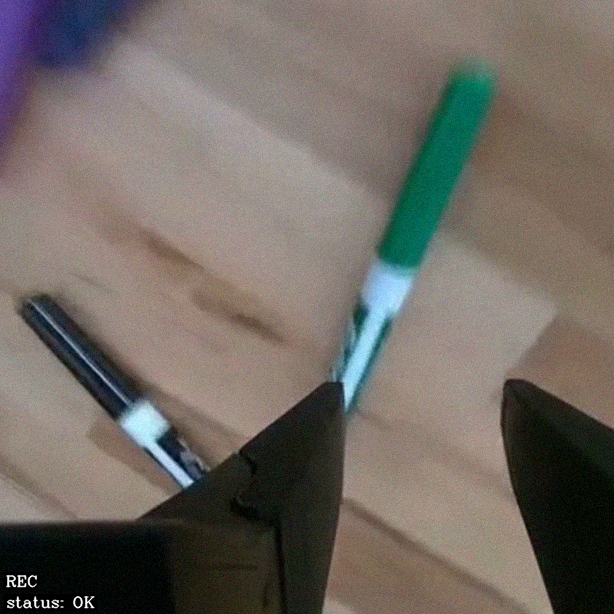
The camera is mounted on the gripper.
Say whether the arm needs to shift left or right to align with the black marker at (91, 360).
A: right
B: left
B

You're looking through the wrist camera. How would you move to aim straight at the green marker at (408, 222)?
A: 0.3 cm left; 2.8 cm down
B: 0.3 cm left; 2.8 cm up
B

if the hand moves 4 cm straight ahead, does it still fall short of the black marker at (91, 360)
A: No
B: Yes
B

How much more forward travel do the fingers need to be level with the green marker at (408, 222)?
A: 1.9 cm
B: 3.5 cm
B

